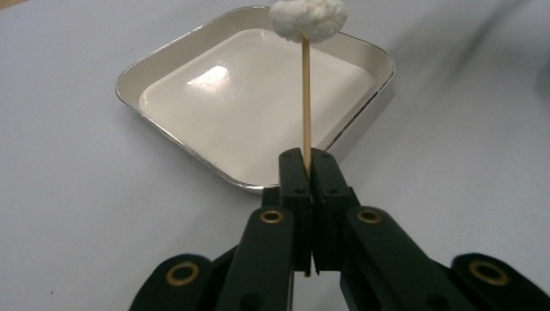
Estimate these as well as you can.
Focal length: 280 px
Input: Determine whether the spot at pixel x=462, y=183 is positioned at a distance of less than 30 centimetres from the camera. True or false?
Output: True
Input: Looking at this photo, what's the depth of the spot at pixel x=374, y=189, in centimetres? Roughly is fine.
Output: Around 15 centimetres
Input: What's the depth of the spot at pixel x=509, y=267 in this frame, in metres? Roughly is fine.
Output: Around 0.06 metres
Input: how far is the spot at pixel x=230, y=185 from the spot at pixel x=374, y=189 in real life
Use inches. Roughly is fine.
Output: Around 3 inches
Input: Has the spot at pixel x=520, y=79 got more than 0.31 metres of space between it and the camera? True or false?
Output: False
